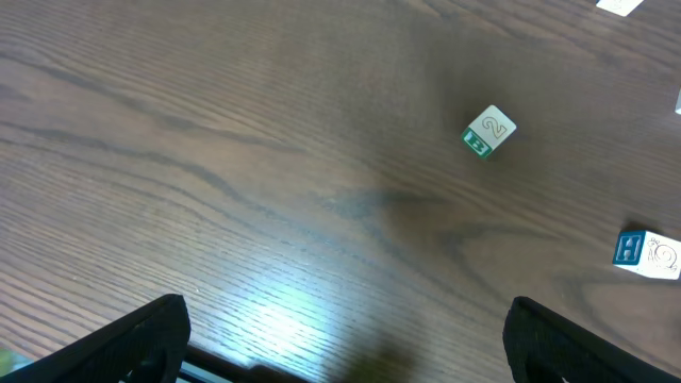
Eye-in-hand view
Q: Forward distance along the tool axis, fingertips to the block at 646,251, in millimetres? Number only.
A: 151
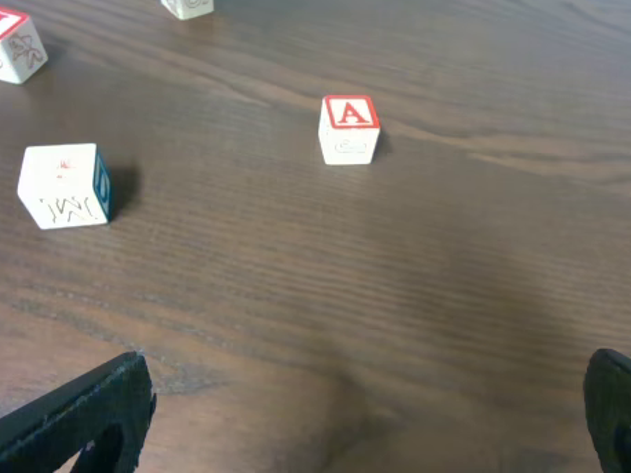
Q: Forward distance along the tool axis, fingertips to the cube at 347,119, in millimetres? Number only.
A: 188
